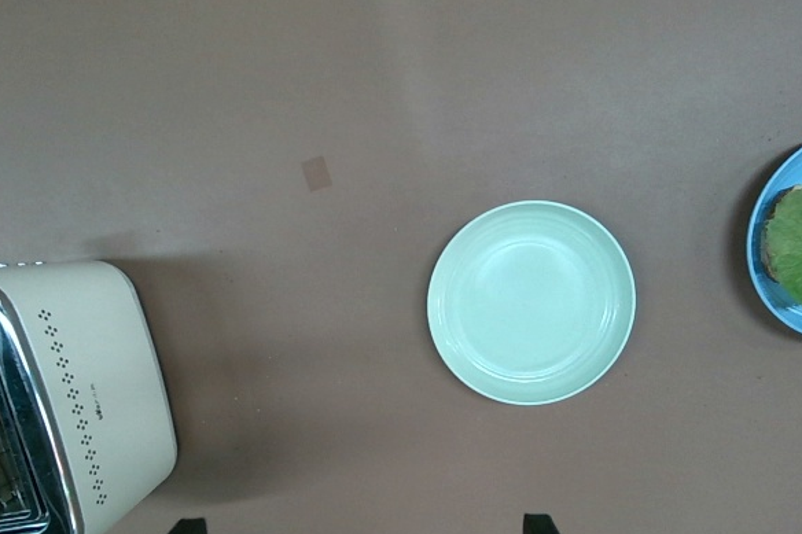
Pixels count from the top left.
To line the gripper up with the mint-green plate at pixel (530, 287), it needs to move 13.7 cm to the right.
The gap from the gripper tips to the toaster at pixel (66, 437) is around 35.4 cm.
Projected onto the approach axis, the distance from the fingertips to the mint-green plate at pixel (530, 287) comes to 37.2 cm.
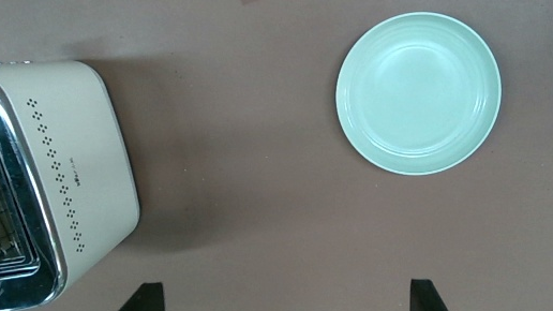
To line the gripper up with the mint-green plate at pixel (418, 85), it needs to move 13.8 cm to the right.
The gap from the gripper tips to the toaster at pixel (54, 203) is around 35.1 cm.
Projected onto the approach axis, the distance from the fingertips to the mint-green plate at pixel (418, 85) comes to 36.6 cm.
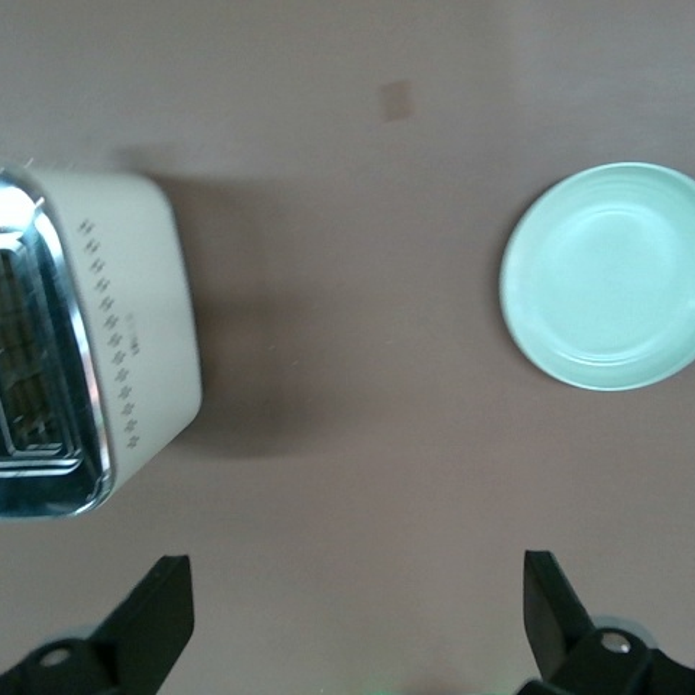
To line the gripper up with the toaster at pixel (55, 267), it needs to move 20.6 cm to the left.
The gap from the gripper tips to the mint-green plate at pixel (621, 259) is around 42.1 cm.
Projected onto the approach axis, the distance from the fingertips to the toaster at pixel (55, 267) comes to 19.7 cm.
